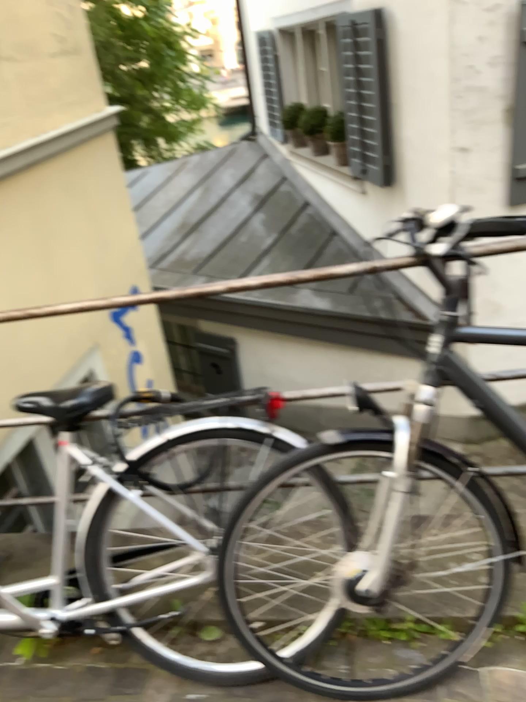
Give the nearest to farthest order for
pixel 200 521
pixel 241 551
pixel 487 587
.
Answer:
pixel 487 587 < pixel 200 521 < pixel 241 551

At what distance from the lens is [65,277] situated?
326 cm

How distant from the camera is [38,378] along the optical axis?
294 centimetres

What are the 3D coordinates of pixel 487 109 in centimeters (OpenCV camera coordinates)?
(138, -148, 365)

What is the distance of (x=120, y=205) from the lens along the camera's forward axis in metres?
3.92

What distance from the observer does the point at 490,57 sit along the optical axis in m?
3.52

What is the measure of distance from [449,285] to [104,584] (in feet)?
3.73

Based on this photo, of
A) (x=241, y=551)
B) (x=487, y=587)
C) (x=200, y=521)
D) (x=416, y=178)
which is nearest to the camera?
(x=487, y=587)

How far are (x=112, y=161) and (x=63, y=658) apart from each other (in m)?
2.97

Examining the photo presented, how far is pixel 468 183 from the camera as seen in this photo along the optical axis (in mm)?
3840

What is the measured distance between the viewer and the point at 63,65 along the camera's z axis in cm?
325

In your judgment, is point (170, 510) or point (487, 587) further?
point (170, 510)

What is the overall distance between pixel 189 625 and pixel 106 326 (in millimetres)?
2284

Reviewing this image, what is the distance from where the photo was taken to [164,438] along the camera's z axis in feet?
4.85

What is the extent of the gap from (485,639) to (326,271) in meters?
1.04

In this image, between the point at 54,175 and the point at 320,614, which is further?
the point at 54,175

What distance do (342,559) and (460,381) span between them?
558mm

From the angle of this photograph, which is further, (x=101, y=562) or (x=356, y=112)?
(x=356, y=112)

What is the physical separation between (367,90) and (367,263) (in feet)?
11.6

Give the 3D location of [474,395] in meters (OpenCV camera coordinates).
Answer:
(0.46, 0.10, 1.31)

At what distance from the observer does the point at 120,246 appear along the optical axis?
155 inches

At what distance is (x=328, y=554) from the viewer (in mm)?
1574

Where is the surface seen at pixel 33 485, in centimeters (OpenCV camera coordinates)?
(-116, 69, 298)
